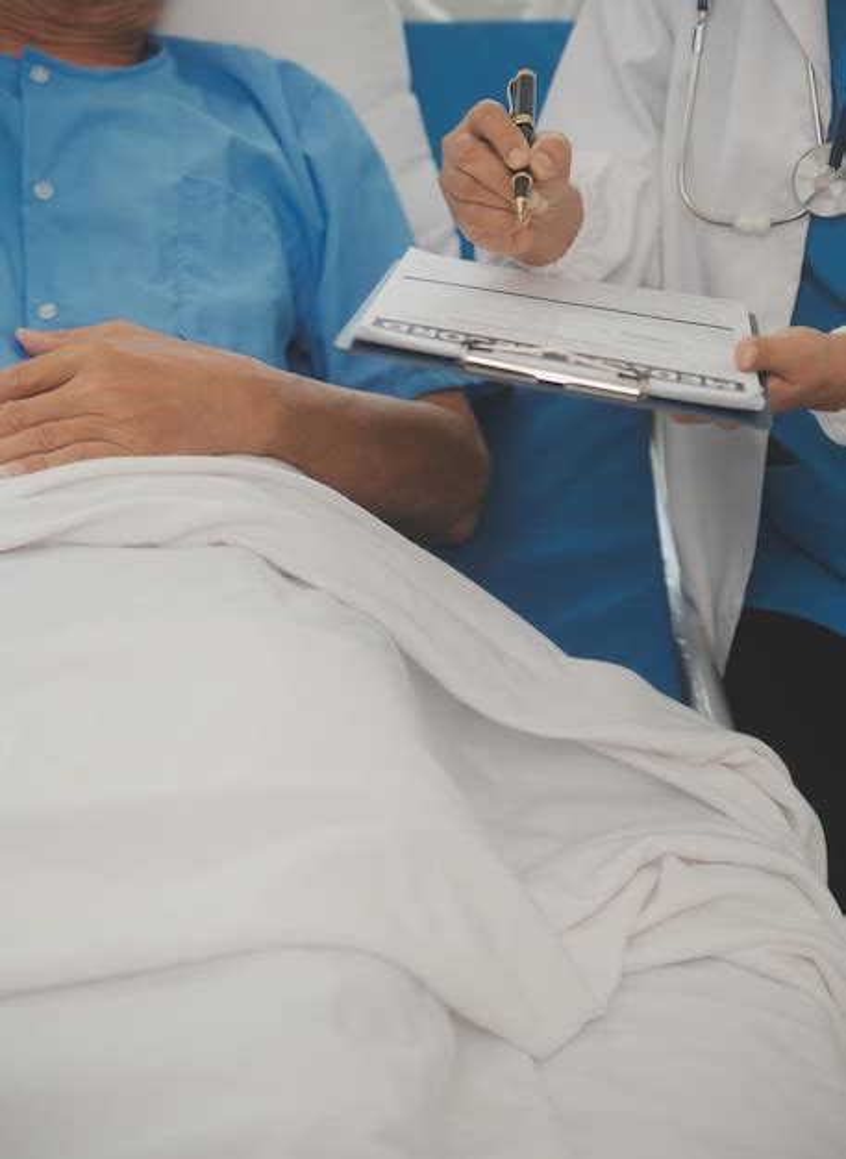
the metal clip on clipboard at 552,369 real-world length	4 inches.
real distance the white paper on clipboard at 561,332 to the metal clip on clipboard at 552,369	3 inches.
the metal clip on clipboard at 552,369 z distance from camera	39 inches.
